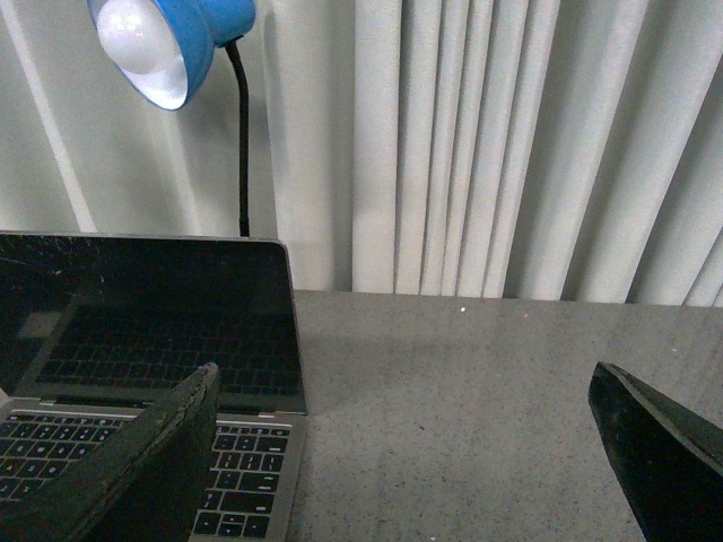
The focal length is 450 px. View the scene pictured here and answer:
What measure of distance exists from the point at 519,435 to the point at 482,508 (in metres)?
0.090

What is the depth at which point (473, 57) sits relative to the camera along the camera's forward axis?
18.03 inches

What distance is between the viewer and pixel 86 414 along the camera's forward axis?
43.9 centimetres

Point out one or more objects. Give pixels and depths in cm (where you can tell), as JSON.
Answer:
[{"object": "laptop", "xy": [170, 326]}, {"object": "blue desk lamp", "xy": [170, 41], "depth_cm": 35.5}]

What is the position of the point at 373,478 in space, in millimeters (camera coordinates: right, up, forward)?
(10, -174, 387)

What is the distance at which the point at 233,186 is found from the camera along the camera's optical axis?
591 millimetres

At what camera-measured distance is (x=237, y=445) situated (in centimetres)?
40.6

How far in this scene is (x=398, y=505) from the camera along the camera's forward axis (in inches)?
14.39

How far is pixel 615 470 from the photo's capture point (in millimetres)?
92

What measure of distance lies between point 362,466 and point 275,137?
374mm

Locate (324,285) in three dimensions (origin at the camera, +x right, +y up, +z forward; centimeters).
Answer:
(-5.4, -1.3, 65.3)

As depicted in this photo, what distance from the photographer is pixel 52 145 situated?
1.786 feet

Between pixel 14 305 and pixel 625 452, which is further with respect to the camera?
pixel 14 305

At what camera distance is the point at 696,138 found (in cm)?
52.1

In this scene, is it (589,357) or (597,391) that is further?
(589,357)

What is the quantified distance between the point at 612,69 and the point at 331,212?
35.6cm

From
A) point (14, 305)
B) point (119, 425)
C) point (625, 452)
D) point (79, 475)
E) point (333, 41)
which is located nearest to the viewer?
point (79, 475)
